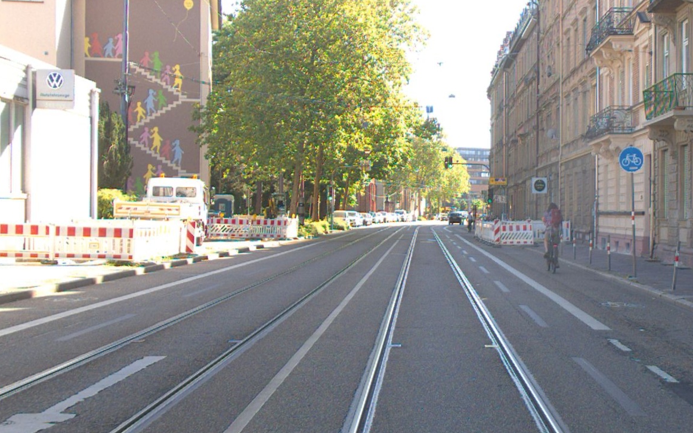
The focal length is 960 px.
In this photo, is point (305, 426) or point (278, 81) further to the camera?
point (278, 81)

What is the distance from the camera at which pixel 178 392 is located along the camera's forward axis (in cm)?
838

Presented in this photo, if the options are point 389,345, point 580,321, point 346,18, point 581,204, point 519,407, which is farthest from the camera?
point 346,18

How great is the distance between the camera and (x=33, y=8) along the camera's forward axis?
5213cm

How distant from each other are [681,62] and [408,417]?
23475mm

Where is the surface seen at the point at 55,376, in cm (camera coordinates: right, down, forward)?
(-272, 143, 936)

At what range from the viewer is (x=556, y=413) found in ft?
24.5

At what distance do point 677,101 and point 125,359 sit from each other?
62.9 ft

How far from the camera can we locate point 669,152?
1136 inches

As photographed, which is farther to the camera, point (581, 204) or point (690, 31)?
point (581, 204)

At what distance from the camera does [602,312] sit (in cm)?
1541

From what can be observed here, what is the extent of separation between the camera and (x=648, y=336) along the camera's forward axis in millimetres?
12404

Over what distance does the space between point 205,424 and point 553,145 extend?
50299mm

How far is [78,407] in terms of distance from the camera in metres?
7.72

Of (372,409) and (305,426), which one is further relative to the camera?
(372,409)

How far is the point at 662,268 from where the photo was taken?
25.5 metres

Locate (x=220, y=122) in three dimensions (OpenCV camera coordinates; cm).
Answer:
(-695, -500, 5466)

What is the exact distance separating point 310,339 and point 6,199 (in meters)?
20.6

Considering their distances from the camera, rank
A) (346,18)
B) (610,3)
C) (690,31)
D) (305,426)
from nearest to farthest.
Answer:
(305,426) → (690,31) → (610,3) → (346,18)

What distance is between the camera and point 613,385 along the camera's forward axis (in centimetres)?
867

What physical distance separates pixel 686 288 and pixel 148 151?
1703 inches

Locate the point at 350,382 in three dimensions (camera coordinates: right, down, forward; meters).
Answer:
(0.04, 1.44, 8.81)

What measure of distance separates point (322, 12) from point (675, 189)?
3136 centimetres
